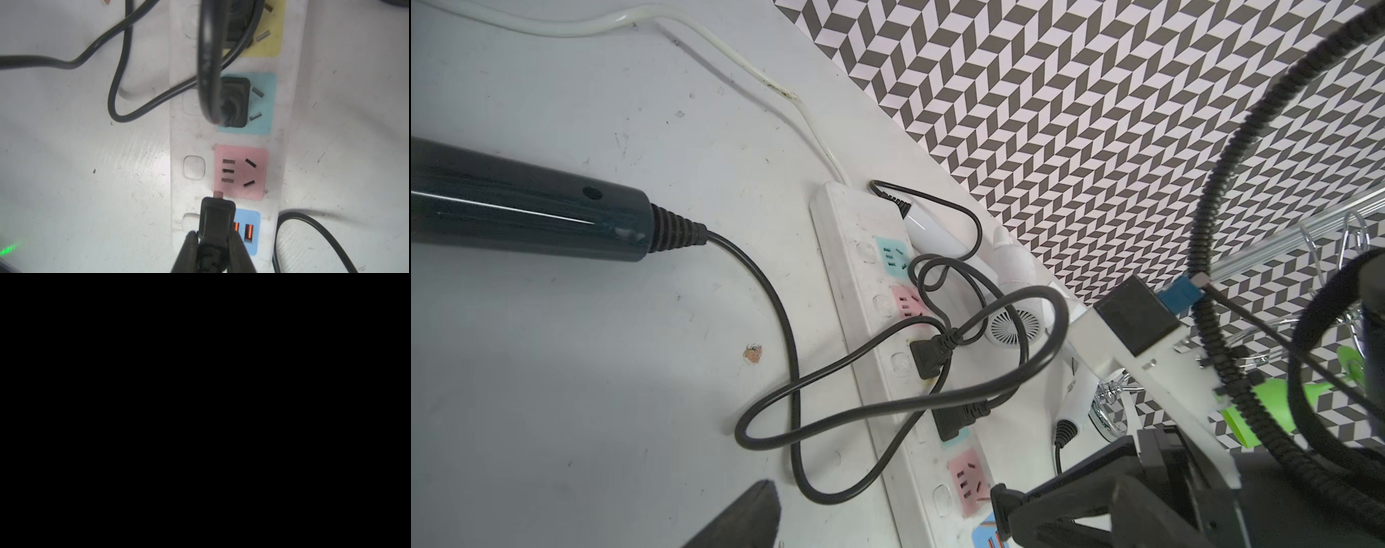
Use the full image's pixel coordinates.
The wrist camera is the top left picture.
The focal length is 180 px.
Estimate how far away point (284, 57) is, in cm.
10.4
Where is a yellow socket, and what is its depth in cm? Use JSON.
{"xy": [275, 26], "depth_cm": 10.1}
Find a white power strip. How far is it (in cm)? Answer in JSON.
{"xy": [292, 84], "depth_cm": 10.6}
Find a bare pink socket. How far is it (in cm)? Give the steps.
Position in the image: (240, 172)
Edges: (237, 197), (242, 146)
Apparent span = √((242 − 237)² + (197 − 146)²) = 51 px
Actual span ≈ 3.5 cm
Depth = focal length × actual span / apparent span = 180 × 3.5 / 51 = 12.4 cm
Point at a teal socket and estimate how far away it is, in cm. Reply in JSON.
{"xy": [265, 105], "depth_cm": 11.1}
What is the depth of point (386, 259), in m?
0.14
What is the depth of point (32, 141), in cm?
18.7
